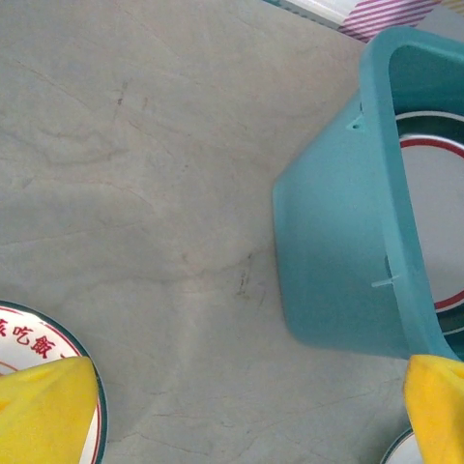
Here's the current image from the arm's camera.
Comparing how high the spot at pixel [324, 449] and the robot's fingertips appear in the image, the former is lower.
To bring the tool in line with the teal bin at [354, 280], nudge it right.
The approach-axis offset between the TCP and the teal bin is 5.4 inches.
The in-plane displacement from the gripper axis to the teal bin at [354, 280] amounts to 2.7 inches to the right and 2.4 inches down.
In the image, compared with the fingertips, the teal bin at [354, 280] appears higher.
